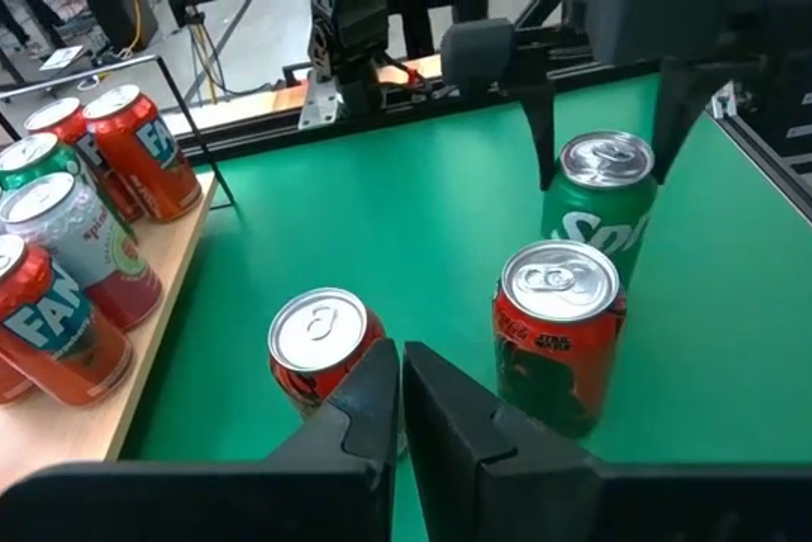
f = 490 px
Would a camera move just long enough to touch the red can at (137, 148) be too short to touch the green can at (602, 193)?
Answer: no
Which direction, left or right, would you tug the green can at (602, 193) to get it nearer the middle of the image?
Answer: left
If a scanner swept across the photo starting from its left edge, which would it reach first, the green can at (602, 193) or the red can at (137, 148)?
Answer: the red can
Should the operator aim the camera further right or left to push the red can at (137, 148) out of the frame sooner?
Answer: right
If a radar at the camera scanned the scene, which of the red can at (137, 148) or the green can at (602, 193) would give the longer echo delay?
Answer: the red can
